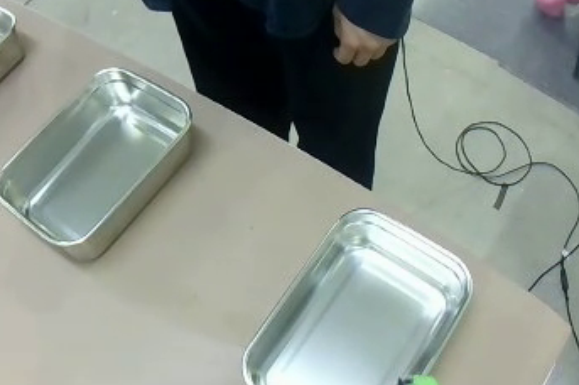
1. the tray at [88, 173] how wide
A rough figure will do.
19 centimeters
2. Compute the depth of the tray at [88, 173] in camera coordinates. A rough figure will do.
62 centimeters
